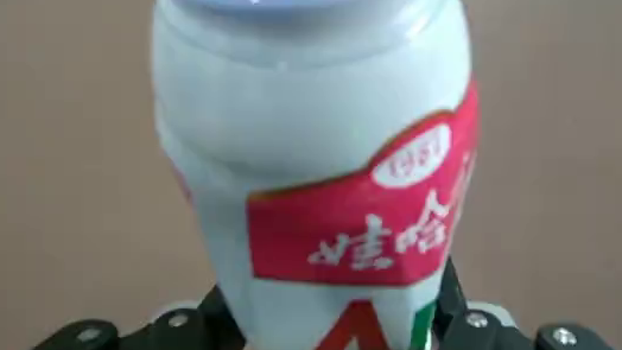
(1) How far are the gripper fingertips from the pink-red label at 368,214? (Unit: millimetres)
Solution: Roughly 100 mm.
